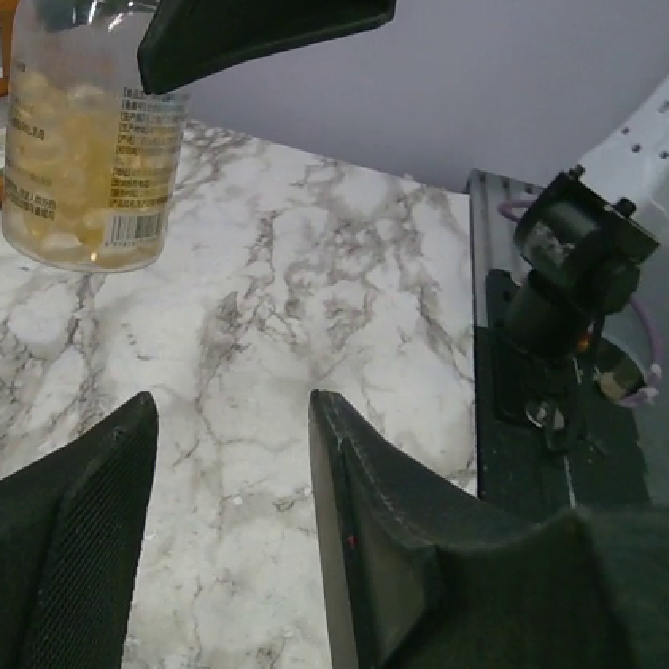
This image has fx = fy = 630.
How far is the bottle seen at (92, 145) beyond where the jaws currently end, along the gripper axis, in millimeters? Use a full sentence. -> To be level with the bottle seen at (92, 145), the gripper must still advance 62 mm.
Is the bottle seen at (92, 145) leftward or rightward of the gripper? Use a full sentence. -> The side of the gripper that the bottle seen at (92, 145) is on is the left.
